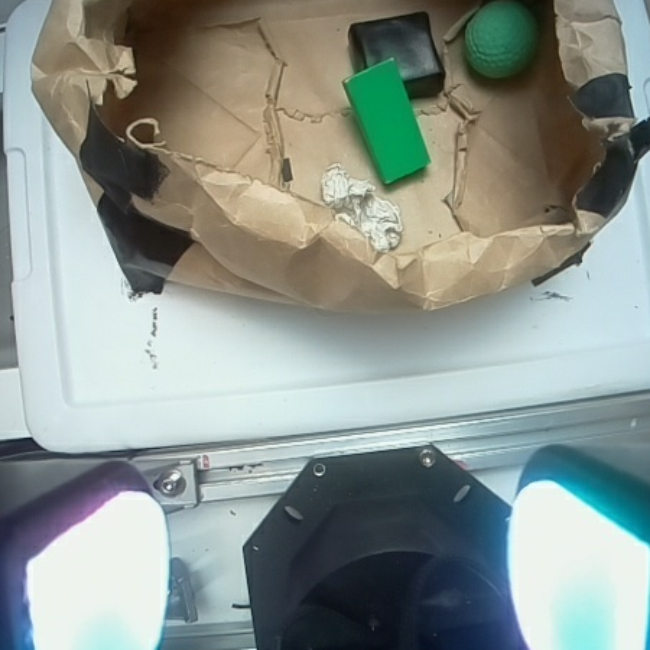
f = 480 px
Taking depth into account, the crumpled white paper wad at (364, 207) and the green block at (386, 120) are 2 in apart.
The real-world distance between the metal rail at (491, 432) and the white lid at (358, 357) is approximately 4 in.
